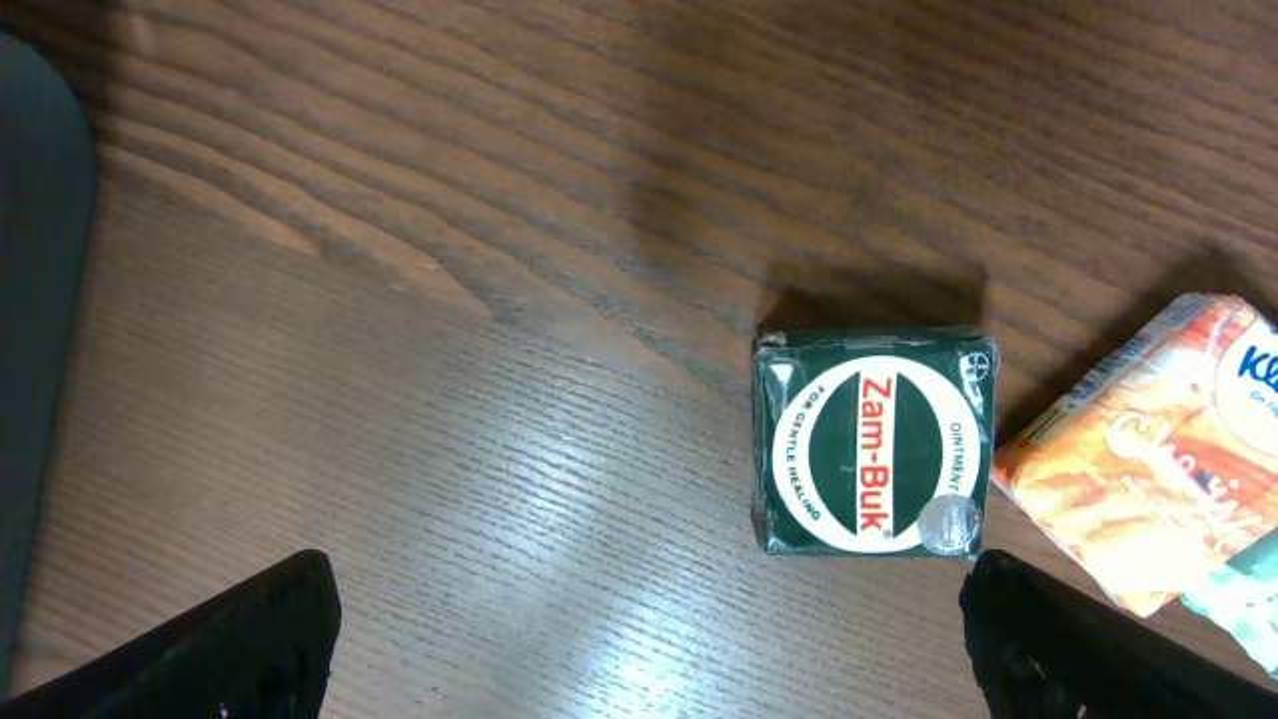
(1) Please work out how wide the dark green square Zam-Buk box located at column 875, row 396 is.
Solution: 6.2 cm
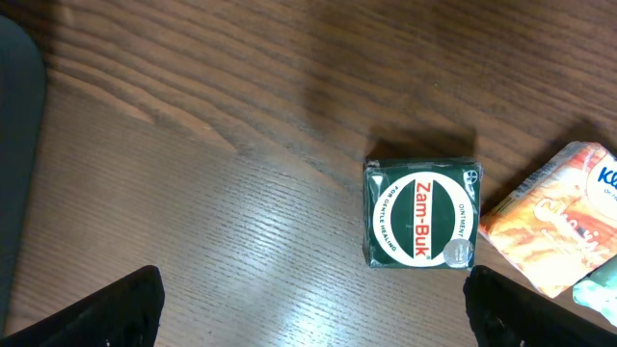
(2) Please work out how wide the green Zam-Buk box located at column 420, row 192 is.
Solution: 6.2 cm
